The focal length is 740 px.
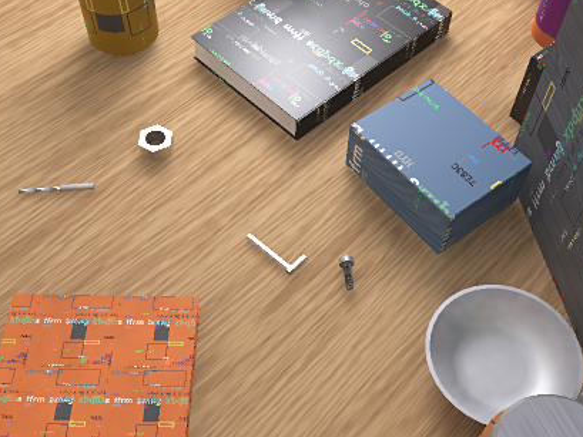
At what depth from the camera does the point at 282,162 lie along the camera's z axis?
612 millimetres

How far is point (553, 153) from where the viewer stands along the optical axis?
52.3 cm

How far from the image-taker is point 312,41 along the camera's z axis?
25.94 inches

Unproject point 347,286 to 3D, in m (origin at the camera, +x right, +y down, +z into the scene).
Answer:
(0.041, 0.050, 0.537)

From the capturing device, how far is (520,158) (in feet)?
1.818

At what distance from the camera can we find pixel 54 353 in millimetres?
497

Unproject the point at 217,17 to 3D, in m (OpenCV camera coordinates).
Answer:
(-0.071, -0.193, 0.713)

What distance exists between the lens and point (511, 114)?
2.105 ft

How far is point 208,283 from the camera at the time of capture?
0.545 meters

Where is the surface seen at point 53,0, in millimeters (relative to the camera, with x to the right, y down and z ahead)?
(-231, -212, 724)

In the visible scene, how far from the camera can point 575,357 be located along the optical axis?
489 mm

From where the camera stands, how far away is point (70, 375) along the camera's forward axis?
19.23 inches
